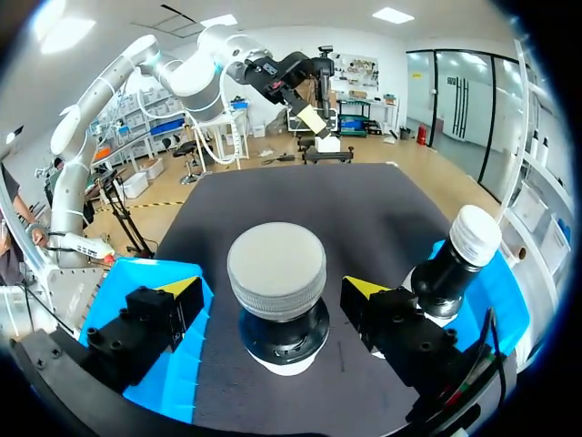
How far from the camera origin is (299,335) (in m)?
0.081

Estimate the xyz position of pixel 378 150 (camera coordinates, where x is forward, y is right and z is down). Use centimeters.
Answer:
(275.4, 162.4, -102.5)

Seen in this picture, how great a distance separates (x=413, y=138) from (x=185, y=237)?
4.753 meters

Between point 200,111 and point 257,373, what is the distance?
0.508 meters

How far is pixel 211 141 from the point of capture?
3.482 meters

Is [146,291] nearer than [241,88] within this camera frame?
Yes

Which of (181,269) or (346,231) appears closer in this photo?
(181,269)

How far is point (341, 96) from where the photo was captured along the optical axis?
3.397 metres

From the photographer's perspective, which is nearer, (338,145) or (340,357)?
(340,357)

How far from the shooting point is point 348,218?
386mm

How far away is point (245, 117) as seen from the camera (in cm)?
358.5

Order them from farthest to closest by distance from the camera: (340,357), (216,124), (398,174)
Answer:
(216,124) > (398,174) > (340,357)

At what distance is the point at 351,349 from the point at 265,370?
10.8 centimetres

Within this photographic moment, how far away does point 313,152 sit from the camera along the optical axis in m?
2.391

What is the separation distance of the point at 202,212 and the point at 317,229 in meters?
0.272

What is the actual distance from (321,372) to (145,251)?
152.2cm

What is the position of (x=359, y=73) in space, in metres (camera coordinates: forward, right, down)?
(3.080, 1.720, -3.018)

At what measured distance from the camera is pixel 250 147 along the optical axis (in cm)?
320.7

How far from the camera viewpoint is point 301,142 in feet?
9.016

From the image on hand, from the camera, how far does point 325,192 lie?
0.472 meters

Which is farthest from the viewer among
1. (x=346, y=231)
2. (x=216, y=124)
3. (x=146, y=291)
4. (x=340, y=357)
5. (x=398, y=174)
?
(x=216, y=124)

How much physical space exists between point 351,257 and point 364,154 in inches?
109.22

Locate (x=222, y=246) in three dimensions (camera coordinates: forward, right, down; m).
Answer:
(0.346, -0.108, 0.062)
